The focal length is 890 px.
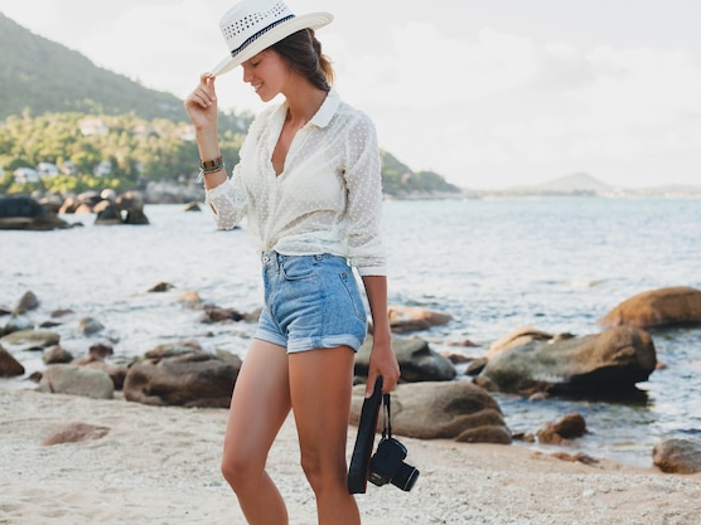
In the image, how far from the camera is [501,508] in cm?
604

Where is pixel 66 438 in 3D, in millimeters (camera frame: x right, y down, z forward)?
(-2443, 1517, 7579)

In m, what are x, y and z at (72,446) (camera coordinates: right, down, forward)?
(-2.32, 1.54, 7.37)

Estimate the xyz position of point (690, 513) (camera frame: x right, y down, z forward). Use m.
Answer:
(2.16, 1.60, 5.68)

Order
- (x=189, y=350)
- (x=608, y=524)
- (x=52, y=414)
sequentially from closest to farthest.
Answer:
(x=608, y=524) < (x=52, y=414) < (x=189, y=350)

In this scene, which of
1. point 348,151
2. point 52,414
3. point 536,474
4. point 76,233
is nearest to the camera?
point 348,151

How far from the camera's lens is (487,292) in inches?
930

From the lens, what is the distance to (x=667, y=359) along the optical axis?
44.4 ft

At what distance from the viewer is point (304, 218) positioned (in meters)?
3.10

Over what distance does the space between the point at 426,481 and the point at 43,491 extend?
2837 mm

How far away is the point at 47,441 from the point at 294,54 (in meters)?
5.47

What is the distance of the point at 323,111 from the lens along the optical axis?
3.14m

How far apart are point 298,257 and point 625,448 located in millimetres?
6912

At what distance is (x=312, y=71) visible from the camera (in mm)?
3201

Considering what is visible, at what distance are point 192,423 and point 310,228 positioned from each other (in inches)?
242

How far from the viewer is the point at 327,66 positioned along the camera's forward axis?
10.9 ft

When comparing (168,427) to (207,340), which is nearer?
(168,427)

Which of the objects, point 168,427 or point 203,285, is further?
point 203,285

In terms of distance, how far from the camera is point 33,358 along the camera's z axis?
44.0 ft

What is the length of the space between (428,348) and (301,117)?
368 inches

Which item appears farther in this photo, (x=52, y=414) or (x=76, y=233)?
(x=76, y=233)

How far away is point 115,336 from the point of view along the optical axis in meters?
15.8

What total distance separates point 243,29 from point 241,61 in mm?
119
